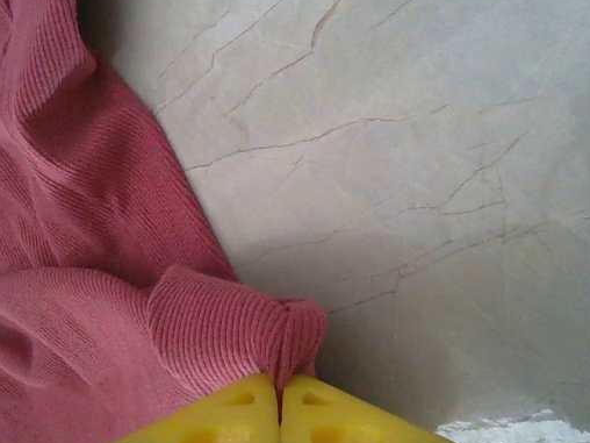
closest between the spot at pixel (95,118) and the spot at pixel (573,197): The spot at pixel (573,197)
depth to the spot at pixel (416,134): 4.1 inches
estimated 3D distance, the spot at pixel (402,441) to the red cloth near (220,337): 1.9 inches
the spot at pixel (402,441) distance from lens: 2.6 inches
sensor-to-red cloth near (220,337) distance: 4.0 inches
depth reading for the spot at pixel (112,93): 6.0 inches
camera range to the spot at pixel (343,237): 4.7 inches
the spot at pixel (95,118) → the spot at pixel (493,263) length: 5.0 inches
